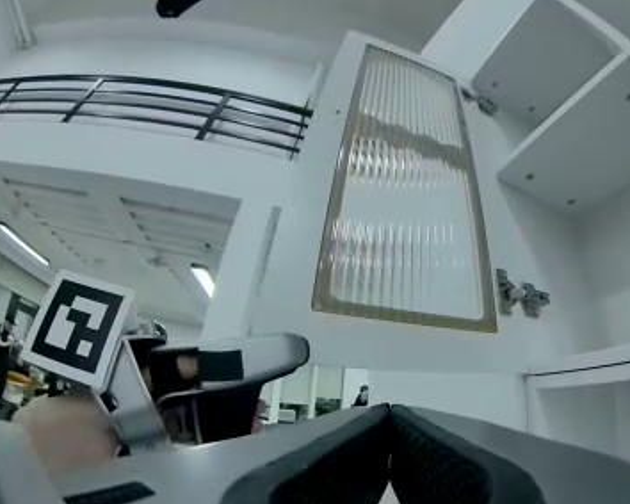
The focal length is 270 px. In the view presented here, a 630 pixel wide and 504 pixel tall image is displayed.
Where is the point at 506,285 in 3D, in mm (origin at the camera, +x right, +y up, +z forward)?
(233, -39, 273)

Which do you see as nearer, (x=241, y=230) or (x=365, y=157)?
(x=365, y=157)

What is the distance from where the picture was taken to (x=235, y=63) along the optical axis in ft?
9.436

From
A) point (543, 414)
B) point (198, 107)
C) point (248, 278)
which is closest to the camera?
point (543, 414)

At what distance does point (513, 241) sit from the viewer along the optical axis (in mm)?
314

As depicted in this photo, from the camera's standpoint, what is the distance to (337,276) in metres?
0.254

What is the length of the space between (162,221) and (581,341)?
10.180 feet

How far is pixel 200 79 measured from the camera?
2.626 m

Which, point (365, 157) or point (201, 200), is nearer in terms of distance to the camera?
point (365, 157)

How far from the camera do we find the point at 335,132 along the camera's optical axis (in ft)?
1.130

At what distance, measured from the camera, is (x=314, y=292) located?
0.802 ft

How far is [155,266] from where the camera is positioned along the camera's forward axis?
349.1 centimetres

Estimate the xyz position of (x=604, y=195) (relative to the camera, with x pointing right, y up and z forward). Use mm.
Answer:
(509, 123, 306)

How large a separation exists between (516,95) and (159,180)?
205.0cm

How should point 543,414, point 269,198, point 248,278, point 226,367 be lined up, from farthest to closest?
point 269,198, point 248,278, point 543,414, point 226,367

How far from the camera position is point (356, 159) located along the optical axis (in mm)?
329

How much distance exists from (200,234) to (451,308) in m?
2.832

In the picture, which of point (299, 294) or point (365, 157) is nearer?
point (299, 294)

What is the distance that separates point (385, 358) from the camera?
0.731 feet

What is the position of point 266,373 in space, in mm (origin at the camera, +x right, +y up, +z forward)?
(-35, -79, 173)

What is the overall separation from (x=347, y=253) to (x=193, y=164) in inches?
78.11

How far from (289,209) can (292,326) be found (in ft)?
0.391

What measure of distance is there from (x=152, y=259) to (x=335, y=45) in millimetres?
3361
